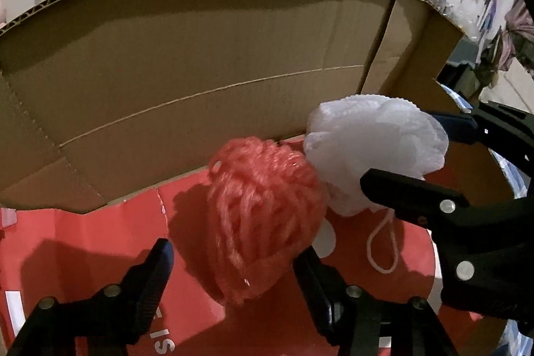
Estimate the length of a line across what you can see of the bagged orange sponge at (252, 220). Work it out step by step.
True span ≈ 5.3 cm
Edges: (208, 220), (321, 221)
Apparent span = √((321 - 208)² + (221 - 220)²) = 113 px
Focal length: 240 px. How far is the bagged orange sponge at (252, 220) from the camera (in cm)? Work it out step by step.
Depth = focal length × true span / apparent span = 240 × 5.3 / 113 = 11.3 cm
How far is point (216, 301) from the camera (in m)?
0.129
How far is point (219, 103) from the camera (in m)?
0.126
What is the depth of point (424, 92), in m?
0.154
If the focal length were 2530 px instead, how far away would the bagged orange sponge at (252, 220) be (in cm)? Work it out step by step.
Depth = focal length × true span / apparent span = 2530 × 5.3 / 113 = 118.7 cm
